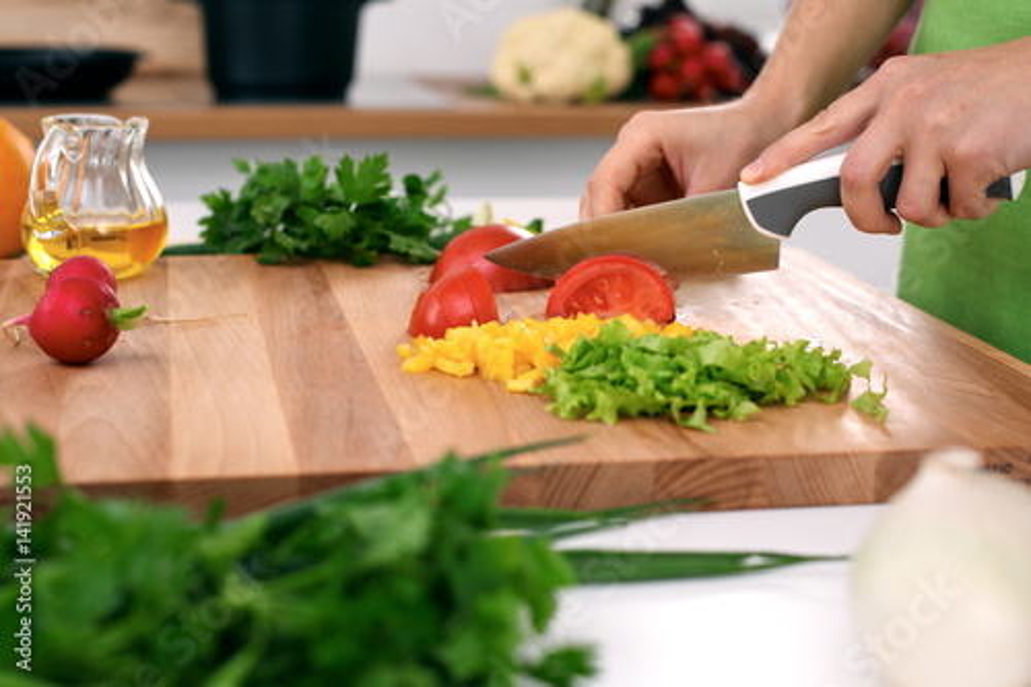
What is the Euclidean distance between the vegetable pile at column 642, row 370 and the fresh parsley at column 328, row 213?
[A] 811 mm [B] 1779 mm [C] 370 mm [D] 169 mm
C
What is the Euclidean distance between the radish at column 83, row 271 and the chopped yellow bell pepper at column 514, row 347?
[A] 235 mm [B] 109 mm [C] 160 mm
A
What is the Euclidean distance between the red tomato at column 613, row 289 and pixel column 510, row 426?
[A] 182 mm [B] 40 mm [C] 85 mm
A
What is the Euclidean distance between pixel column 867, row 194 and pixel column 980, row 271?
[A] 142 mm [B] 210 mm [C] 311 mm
B
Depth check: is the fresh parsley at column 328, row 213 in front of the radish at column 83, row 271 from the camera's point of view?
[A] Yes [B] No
B
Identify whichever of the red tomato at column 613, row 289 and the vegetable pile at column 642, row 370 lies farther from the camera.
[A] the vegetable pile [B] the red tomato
B
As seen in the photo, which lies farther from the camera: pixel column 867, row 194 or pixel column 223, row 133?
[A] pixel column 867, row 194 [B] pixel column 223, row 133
B
